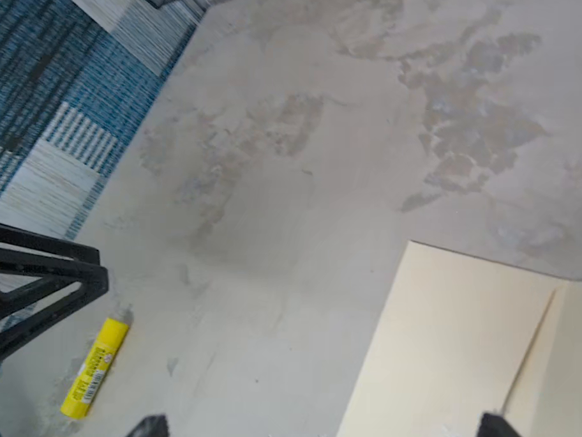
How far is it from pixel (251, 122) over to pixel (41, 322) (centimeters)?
34.6 centimeters.
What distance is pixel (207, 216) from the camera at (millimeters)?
511 millimeters.
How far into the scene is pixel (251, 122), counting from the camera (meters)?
0.543 meters.
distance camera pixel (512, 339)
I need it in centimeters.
25.2 centimeters.
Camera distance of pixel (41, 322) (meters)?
0.254 meters.
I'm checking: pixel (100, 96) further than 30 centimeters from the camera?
Yes.
